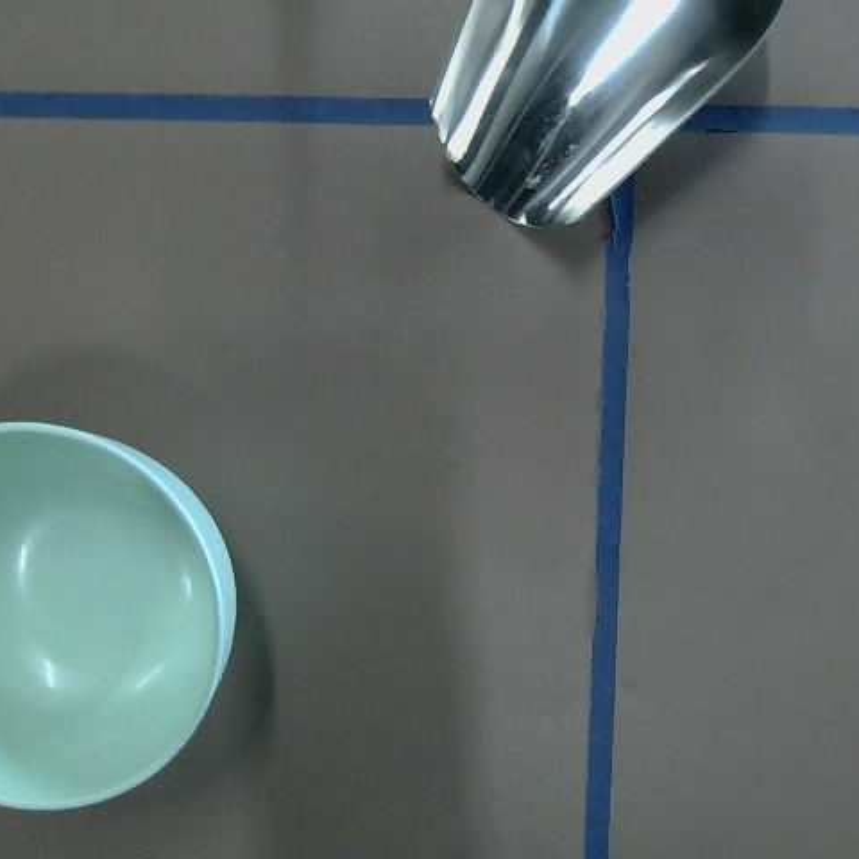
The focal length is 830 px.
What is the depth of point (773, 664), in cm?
33.1
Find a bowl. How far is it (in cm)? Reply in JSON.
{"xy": [97, 562], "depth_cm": 33.1}
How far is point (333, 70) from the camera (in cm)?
31.9
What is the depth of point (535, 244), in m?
0.321
